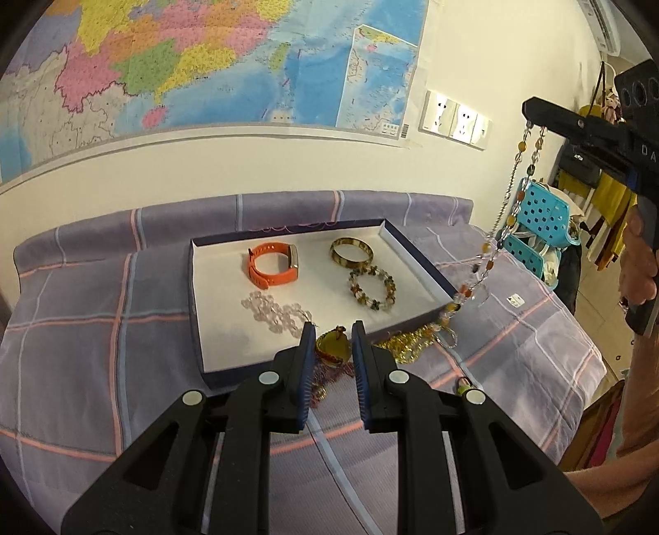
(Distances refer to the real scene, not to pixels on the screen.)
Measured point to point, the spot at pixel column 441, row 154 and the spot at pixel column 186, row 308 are 55.7 cm apart.
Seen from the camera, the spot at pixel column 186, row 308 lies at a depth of 23.9 cm.
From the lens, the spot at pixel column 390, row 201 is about 48.0 cm away.
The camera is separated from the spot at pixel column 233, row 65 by 24.0 cm.
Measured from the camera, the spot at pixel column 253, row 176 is 36.2 cm away.
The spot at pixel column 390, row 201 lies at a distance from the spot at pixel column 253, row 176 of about 26.4 cm.
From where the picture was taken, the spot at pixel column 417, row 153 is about 46.2 cm away.
